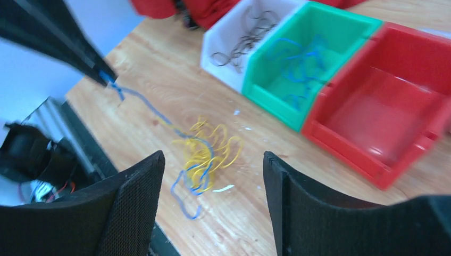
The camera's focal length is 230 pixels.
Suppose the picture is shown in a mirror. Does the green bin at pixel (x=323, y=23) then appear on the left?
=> Yes
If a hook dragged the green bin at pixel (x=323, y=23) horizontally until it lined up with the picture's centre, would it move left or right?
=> Left
